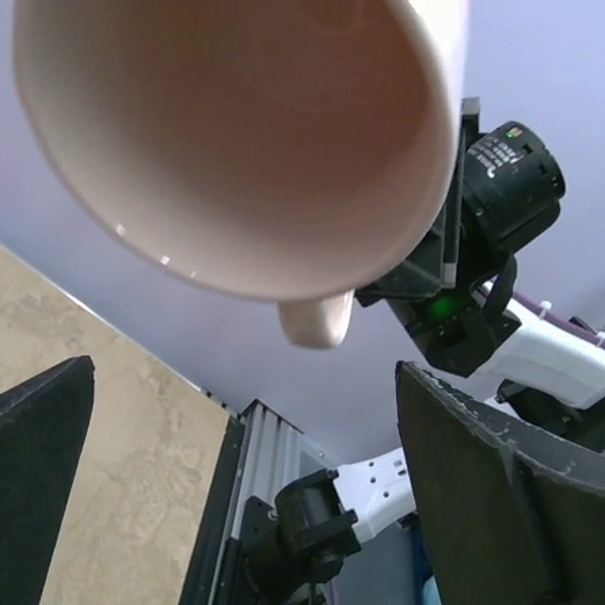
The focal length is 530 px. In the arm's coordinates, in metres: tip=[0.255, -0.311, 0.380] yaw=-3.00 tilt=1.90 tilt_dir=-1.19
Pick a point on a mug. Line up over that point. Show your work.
Mug: at (246, 113)
Spot straight below the gripper: (242, 371)
Gap right in the picture ≈ -0.037 m
Gap up in the picture ≈ 0.040 m
Picture right, in the arm's axes = (cos(yaw), sin(yaw)) = (cos(-3.00), sin(-3.00)) = (-0.990, -0.141)
Picture up, in the arm's axes = (-sin(yaw), cos(yaw)) = (0.141, -0.990)
Move = gap right · picture right + gap up · picture up = -0.037 · (-0.990, -0.141) + 0.040 · (0.141, -0.990) = (0.042, -0.034) m
Goal = tip + move = (0.255, -0.311) + (0.042, -0.034) = (0.297, -0.345) m
Distance to move = √(0.042² + (-0.034)²) = 0.054 m
Lined up before moving (within 0.02 m)? 0.054 ≥ 0.02, so no
